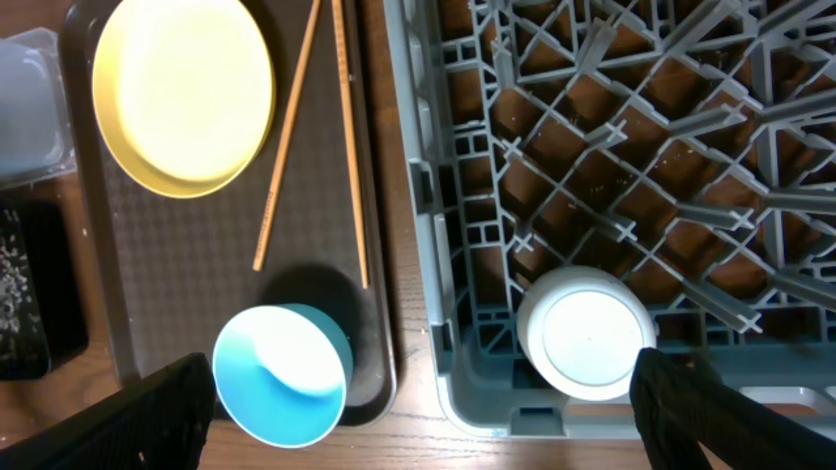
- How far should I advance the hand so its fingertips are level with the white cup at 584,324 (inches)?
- 3.6 in.
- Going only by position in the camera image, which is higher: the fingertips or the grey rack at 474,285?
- The grey rack at 474,285.
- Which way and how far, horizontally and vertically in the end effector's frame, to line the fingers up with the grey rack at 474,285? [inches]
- Right: 1.8 in and down: 4.0 in.
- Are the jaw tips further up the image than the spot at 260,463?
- Yes.
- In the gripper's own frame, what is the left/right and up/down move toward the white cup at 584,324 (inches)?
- Right: 3.1 in and down: 2.0 in.
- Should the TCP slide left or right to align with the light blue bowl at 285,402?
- Left.
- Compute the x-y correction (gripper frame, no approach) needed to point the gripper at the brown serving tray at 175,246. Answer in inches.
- Left: 9.0 in and down: 4.2 in.
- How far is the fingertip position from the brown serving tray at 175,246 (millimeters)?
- 383 mm.
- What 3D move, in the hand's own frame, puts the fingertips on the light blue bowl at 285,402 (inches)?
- Left: 4.5 in, down: 8.6 in and forward: 8.0 in.
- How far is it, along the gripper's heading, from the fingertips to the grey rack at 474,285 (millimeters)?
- 210 mm.
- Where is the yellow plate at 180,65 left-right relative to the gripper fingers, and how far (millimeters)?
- Left: 210 mm.
